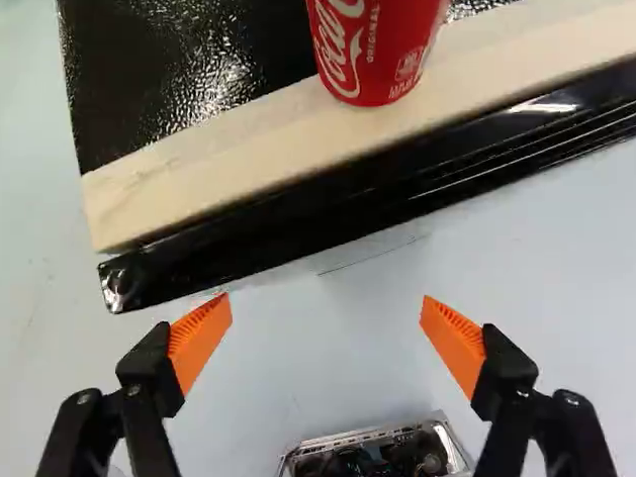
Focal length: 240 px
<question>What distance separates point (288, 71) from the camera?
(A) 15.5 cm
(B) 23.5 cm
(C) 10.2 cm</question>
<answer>A</answer>
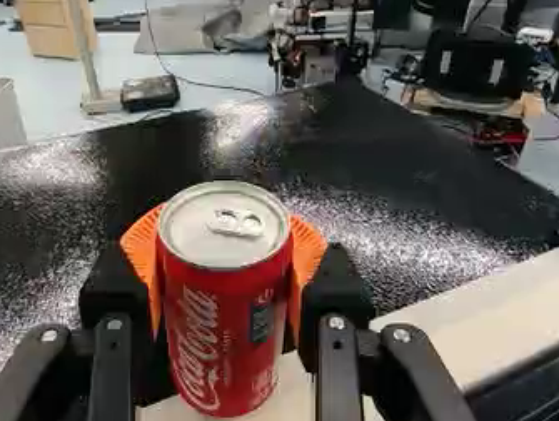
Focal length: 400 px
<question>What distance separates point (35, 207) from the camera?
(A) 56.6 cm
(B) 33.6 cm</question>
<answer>B</answer>
